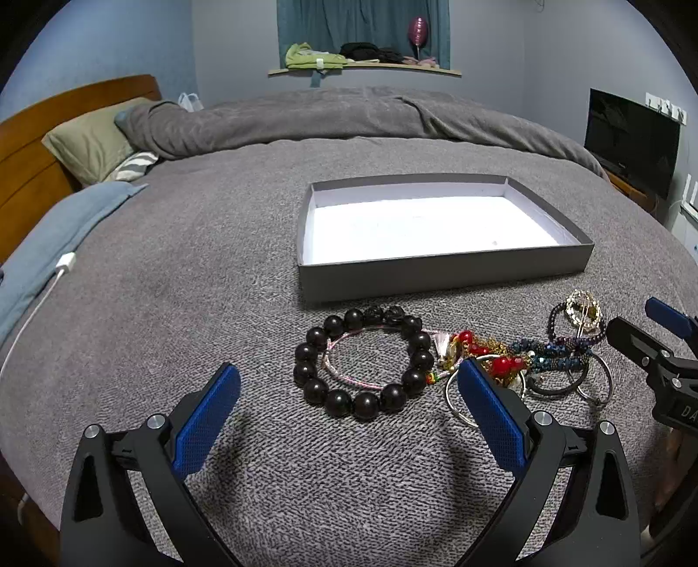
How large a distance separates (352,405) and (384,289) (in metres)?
0.09

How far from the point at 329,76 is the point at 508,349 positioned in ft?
7.79

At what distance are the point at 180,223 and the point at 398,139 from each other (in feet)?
1.92

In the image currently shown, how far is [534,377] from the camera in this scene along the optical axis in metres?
0.13

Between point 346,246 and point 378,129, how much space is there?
1.923ft

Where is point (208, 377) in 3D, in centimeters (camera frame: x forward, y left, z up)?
(14.9, 9.0, -5.7)

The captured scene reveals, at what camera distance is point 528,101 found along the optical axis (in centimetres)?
162.2

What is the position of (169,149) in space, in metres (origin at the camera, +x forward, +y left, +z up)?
(0.713, 0.647, 0.499)

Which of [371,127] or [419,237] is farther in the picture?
[371,127]

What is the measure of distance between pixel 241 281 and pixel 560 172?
30.82 inches

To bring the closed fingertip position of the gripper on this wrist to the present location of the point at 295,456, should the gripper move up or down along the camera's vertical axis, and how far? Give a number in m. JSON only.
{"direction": "down", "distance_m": 0.049}

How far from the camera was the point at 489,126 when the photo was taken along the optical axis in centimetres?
63.7

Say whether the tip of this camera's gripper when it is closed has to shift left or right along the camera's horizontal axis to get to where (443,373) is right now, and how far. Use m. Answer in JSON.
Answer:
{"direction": "right", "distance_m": 0.056}

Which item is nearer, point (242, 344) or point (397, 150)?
point (242, 344)

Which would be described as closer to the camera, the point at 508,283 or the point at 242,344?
the point at 242,344

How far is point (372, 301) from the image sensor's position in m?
0.20

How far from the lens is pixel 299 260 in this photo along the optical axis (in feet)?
0.63

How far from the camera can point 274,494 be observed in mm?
97

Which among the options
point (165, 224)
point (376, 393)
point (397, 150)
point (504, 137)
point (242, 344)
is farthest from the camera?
point (504, 137)

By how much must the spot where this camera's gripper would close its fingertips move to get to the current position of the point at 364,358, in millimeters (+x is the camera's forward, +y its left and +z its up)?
(32, -10, -9)

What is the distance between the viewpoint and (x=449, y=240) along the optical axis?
265 mm

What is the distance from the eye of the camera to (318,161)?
513 mm

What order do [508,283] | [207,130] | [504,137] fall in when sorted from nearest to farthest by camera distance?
1. [508,283]
2. [504,137]
3. [207,130]

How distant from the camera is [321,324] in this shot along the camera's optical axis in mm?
189

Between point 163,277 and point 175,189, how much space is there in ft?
1.22

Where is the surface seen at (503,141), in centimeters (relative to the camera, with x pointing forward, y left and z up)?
(64.6, -48.1, 46.0)

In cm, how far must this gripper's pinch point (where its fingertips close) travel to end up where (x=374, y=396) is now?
2.5
